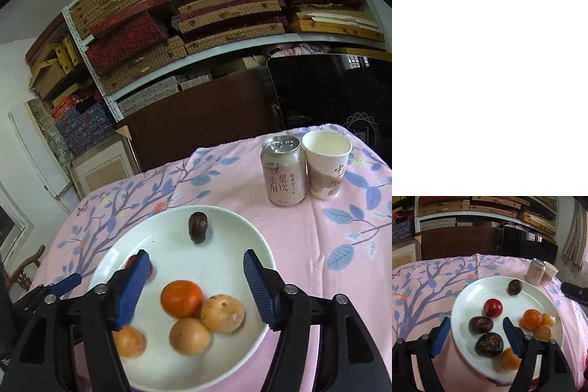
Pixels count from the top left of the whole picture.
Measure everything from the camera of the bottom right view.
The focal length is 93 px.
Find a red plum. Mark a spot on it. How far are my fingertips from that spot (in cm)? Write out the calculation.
Where the fingertips would meet: pixel (476, 319), depth ≈ 13.1 cm
Red plum: pixel (492, 308), depth ≈ 16.9 cm
Ahead = object depth − fingertip depth = 16.9 − 13.1 = 3.8 cm
Right of the fingertips ≈ 3.0 cm
Down from the fingertips ≈ -1.1 cm
Distance = √(ahead² + right² + down²) = √(3.8² + 3.0² + (-1.1)²) = 5.0 cm
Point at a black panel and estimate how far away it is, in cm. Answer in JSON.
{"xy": [528, 244], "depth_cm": 84.5}
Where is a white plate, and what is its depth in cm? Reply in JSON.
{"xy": [530, 292], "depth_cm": 23.9}
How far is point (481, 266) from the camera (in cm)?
35.9
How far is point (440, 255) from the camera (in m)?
0.88
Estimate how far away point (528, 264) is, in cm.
44.1
